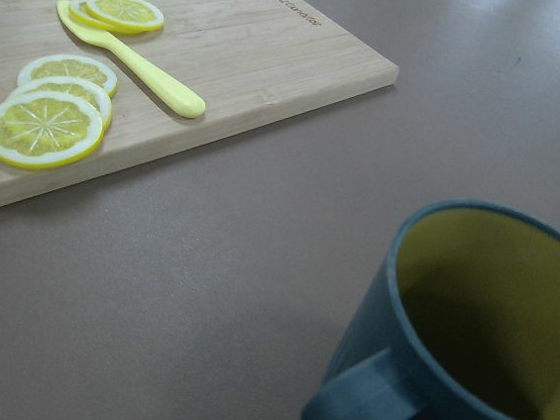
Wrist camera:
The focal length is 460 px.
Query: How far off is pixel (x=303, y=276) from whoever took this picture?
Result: 24.5 centimeters
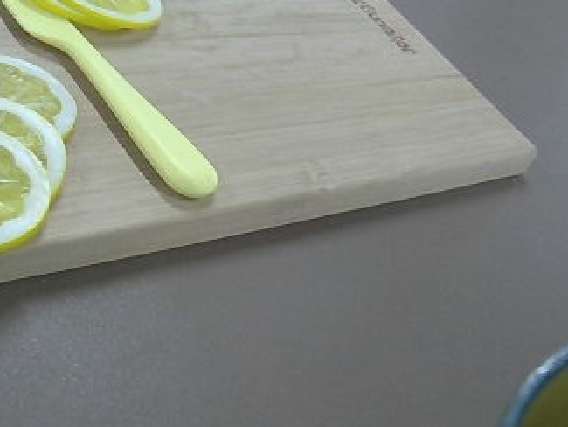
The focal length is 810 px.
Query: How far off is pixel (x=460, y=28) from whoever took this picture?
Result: 53.8 centimeters
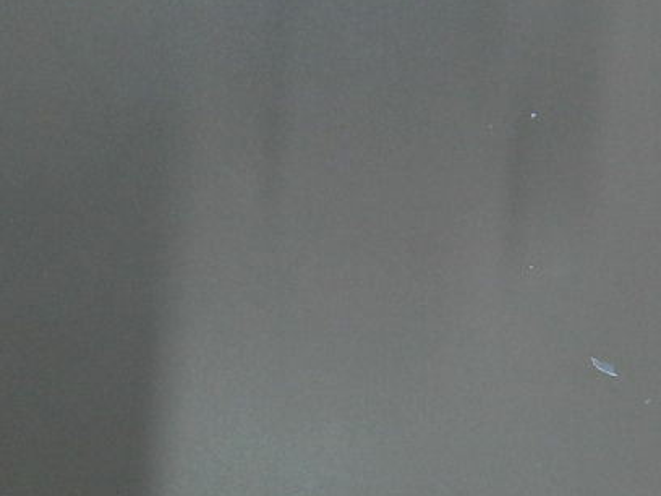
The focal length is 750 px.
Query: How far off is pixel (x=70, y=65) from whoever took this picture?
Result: 30.5 centimeters
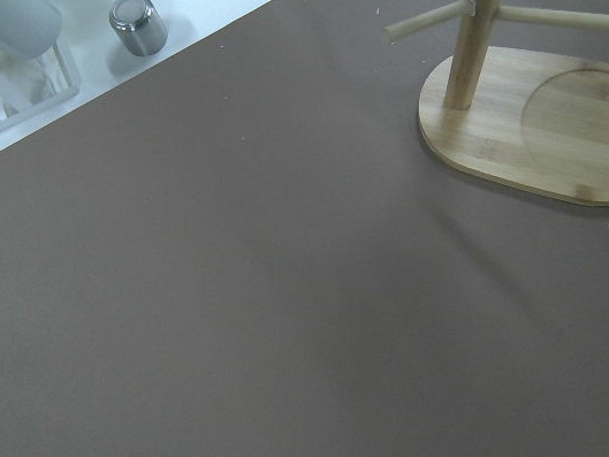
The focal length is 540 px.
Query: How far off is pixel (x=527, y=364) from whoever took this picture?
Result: 40.9 centimeters
